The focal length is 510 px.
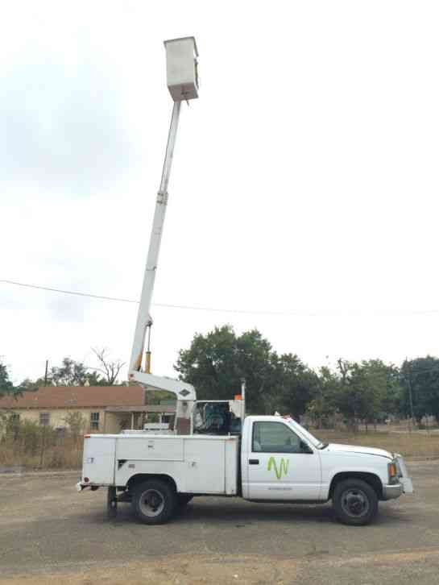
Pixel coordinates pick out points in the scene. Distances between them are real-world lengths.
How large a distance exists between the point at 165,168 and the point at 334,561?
26.9 feet

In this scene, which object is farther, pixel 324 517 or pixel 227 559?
pixel 324 517

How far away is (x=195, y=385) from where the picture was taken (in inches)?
1809

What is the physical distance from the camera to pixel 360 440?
31.3 m

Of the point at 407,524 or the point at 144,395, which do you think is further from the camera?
the point at 144,395

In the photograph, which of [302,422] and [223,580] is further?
[302,422]

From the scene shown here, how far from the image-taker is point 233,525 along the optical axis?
28.1 feet

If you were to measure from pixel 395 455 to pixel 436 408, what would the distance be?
7138 centimetres

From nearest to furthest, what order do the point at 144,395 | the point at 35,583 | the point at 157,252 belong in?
the point at 35,583
the point at 157,252
the point at 144,395

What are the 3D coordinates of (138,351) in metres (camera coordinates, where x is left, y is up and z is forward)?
(1.61, -1.18, 10.22)

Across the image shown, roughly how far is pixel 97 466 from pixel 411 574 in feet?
17.1

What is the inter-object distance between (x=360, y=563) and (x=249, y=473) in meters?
2.61

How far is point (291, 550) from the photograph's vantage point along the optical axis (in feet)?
22.8

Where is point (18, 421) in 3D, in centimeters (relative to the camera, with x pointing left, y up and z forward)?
(773, -498, 1977)

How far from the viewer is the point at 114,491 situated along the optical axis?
9109mm

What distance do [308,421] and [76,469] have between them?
51804 millimetres

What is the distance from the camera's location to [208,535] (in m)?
7.89

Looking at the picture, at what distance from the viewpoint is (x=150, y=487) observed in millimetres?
8781

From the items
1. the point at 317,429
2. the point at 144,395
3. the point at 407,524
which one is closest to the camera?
the point at 407,524

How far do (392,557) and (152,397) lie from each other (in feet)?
136

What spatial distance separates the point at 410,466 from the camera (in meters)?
17.8

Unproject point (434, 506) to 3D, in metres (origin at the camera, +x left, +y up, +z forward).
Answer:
(-4.30, -4.27, 10.24)

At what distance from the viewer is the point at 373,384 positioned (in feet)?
146
